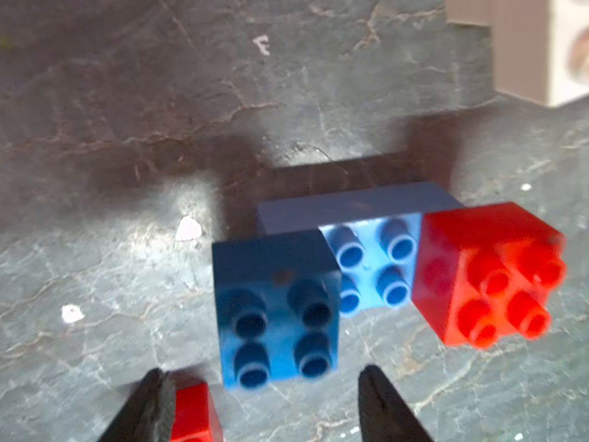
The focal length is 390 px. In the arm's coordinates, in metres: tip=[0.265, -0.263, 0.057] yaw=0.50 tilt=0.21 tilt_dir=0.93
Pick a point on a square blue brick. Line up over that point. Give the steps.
Square blue brick: pixel (277, 309)
Where the gripper would land: (262, 378)
Offset right in the image ~ 0.005 m
Offset up in the image ~ 0.017 m
Image right, in the arm's axes = (cos(yaw), sin(yaw)) = (cos(0.50), sin(0.50)) = (0.878, 0.479)
Image up, in the arm's axes = (-sin(yaw), cos(yaw)) = (-0.479, 0.878)
Move = offset right * image right + offset up * image up = 0.005 * (0.878, 0.479) + 0.017 * (-0.479, 0.878) = (-0.004, 0.017) m
Target = tip + move = (0.265, -0.263) + (-0.004, 0.017) = (0.261, -0.246) m
Length of the move = sqrt((-0.004)**2 + 0.017**2) = 0.017 m
Lined up before moving (within 0.02 m)? 0.017 < 0.02, so yes
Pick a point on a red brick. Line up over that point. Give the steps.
Red brick: pixel (484, 272)
Where the gripper would land: (262, 378)
Offset right in the image ~ 0.059 m
Offset up in the image ~ 0.021 m
Image right, in the arm's axes = (cos(yaw), sin(yaw)) = (cos(0.50), sin(0.50)) = (0.878, 0.479)
Image up, in the arm's axes = (-sin(yaw), cos(yaw)) = (-0.479, 0.878)
Move = offset right * image right + offset up * image up = 0.059 * (0.878, 0.479) + 0.021 * (-0.479, 0.878) = (0.042, 0.047) m
Target = tip + move = (0.265, -0.263) + (0.042, 0.047) = (0.307, -0.216) m
Length of the move = sqrt(0.042**2 + 0.047**2) = 0.063 m
Lined up before moving (within 0.02 m)? 0.063 >= 0.02, so no
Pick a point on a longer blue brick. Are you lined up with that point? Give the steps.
Longer blue brick: pixel (371, 267)
Where the gripper would land: (262, 378)
Offset right in the image ~ 0.039 m
Offset up in the image ~ 0.011 m
Image right, in the arm's axes = (cos(yaw), sin(yaw)) = (cos(0.50), sin(0.50)) = (0.878, 0.479)
Image up, in the arm's axes = (-sin(yaw), cos(yaw)) = (-0.479, 0.878)
Move = offset right * image right + offset up * image up = 0.039 * (0.878, 0.479) + 0.011 * (-0.479, 0.878) = (0.029, 0.028) m
Target = tip + move = (0.265, -0.263) + (0.029, 0.028) = (0.294, -0.235) m
Length of the move = sqrt(0.029**2 + 0.028**2) = 0.040 m
Lined up (within 0.02 m)? 0.040 >= 0.02, so no
